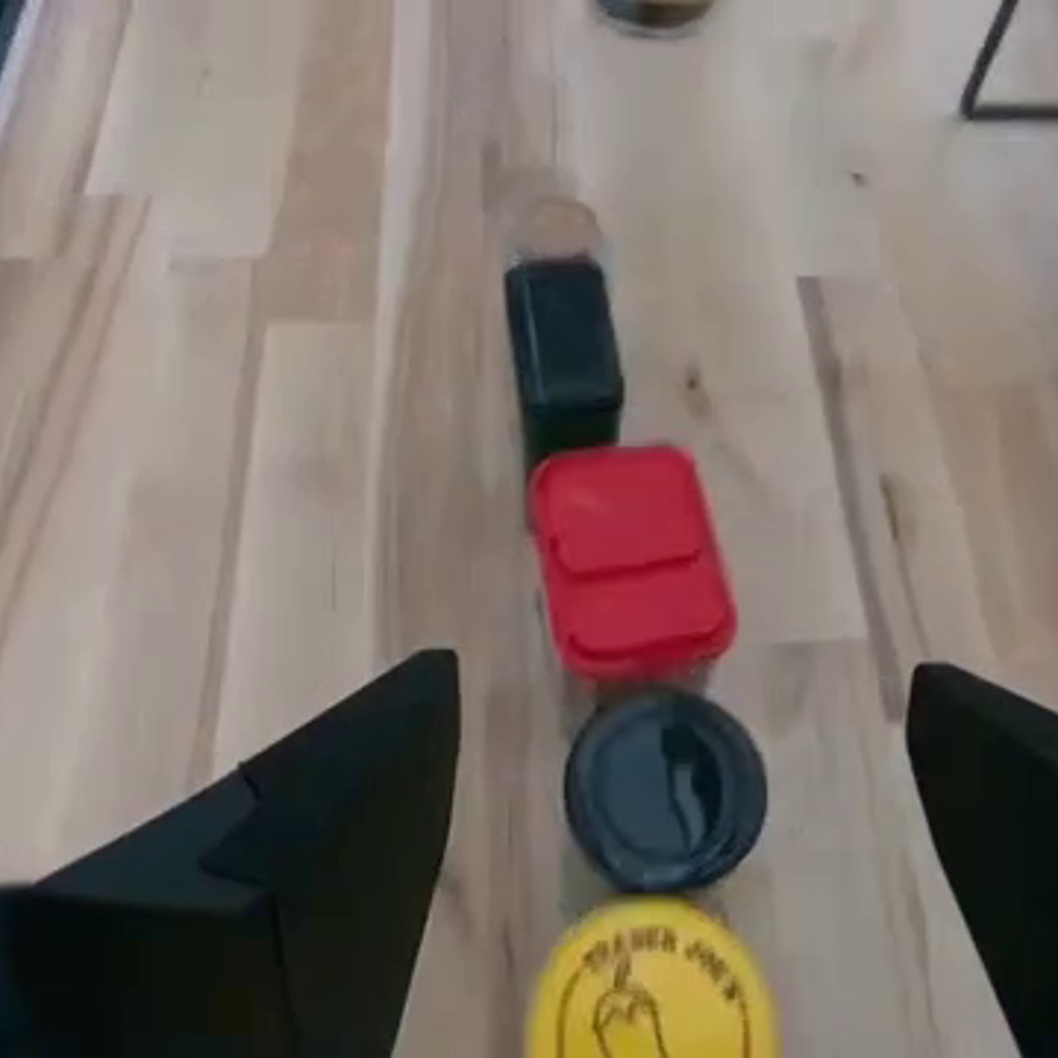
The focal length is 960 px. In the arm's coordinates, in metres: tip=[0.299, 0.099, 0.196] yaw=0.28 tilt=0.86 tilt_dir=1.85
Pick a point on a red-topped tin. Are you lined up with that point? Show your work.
Red-topped tin: pixel (639, 601)
Where the gripper would land, going straight down: (654, 856)
Gap right in the picture ≈ -0.001 m
Gap up in the picture ≈ 0.069 m
Picture right, in the arm's axes = (cos(yaw), sin(yaw)) = (cos(0.28), sin(0.28)) = (0.961, 0.276)
Picture up, in the arm's axes = (-sin(yaw), cos(yaw)) = (-0.276, 0.961)
Move = gap right · picture right + gap up · picture up = -0.001 · (0.961, 0.276) + 0.069 · (-0.276, 0.961) = (-0.020, 0.066) m
Goal = tip + move = (0.299, 0.099) + (-0.020, 0.066) = (0.279, 0.165) m
Length of the move = √((-0.020)² + 0.066²) = 0.069 m
Lined up (within 0.02 m)? 0.069 ≥ 0.02, so no
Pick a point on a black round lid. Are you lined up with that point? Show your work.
Black round lid: pixel (665, 774)
Where the gripper would land, going straight down: (654, 856)
Gap right in the picture ≈ 0.003 m
Gap up in the picture ≈ 0.017 m
Picture right, in the arm's axes = (cos(yaw), sin(yaw)) = (cos(0.28), sin(0.28)) = (0.961, 0.276)
Picture up, in the arm's axes = (-sin(yaw), cos(yaw)) = (-0.276, 0.961)
Move = gap right · picture right + gap up · picture up = 0.003 · (0.961, 0.276) + 0.017 · (-0.276, 0.961) = (-0.002, 0.017) m
Goal = tip + move = (0.299, 0.099) + (-0.002, 0.017) = (0.297, 0.116) m
Length of the move = √((-0.002)² + 0.017²) = 0.017 m
Lined up (within 0.02 m)? 0.017 < 0.02, so yes
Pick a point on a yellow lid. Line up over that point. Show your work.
Yellow lid: pixel (650, 985)
Where the gripper would land, going straight down: (654, 856)
Gap right in the picture ≈ -0.001 m
Gap up in the picture ≈ -0.025 m
Picture right, in the arm's axes = (cos(yaw), sin(yaw)) = (cos(0.28), sin(0.28)) = (0.961, 0.276)
Picture up, in the arm's axes = (-sin(yaw), cos(yaw)) = (-0.276, 0.961)
Move = gap right · picture right + gap up · picture up = -0.001 · (0.961, 0.276) + (-0.025) · (-0.276, 0.961) = (0.006, -0.024) m
Goal = tip + move = (0.299, 0.099) + (0.006, -0.024) = (0.305, 0.075) m
Length of the move = √(0.006² + (-0.024)²) = 0.025 m
Lined up before the move (within 0.02 m)? 0.025 ≥ 0.02, so no
